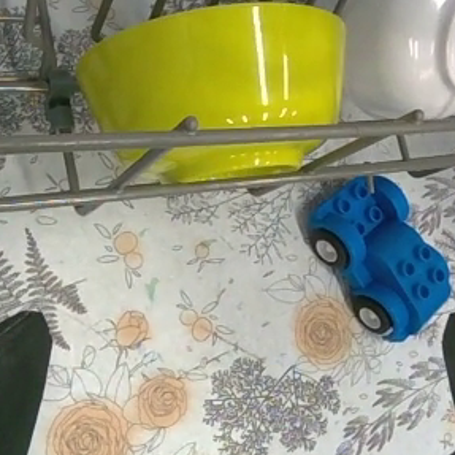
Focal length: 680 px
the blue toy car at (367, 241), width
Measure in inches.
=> 2.0
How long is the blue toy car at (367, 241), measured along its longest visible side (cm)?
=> 9.1
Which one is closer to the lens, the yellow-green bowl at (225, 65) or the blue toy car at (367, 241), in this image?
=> yellow-green bowl
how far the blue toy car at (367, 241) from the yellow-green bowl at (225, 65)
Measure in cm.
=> 18.9
